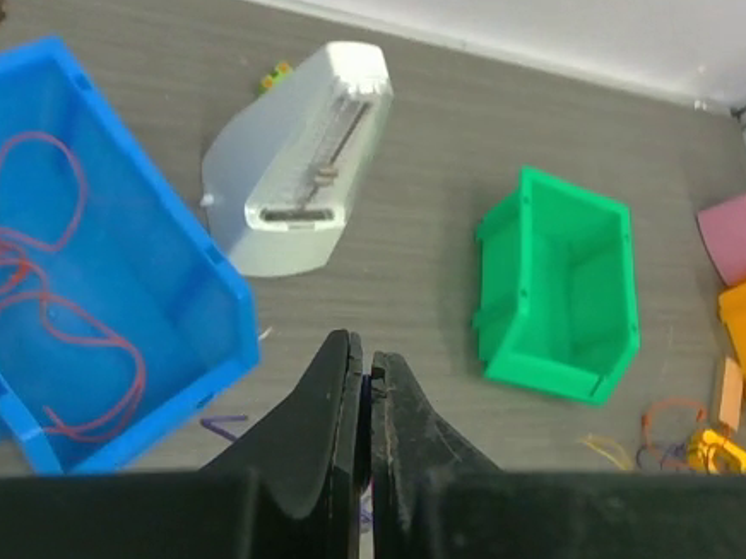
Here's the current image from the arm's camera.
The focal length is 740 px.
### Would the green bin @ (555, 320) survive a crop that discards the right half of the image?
No

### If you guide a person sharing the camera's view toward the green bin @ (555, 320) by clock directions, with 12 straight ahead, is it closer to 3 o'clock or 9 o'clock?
3 o'clock

